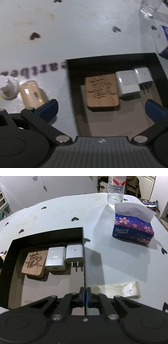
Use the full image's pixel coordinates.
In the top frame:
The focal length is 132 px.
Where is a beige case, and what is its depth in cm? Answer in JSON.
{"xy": [33, 95], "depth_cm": 20.4}
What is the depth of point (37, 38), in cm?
30.7
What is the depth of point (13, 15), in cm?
32.2
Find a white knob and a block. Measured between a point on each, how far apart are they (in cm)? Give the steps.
White knob: pixel (6, 88), depth ≈ 20.6 cm
Block: pixel (102, 91), depth ≈ 26.0 cm
Gap across the image ≈ 18.5 cm
Depth gap = 26.0 - 20.6 = 5.4 cm
Total distance = √(gap across the image² + depth gap²) = √(18.5² + 5.4²) = 19.3 cm
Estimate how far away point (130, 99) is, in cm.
28.7
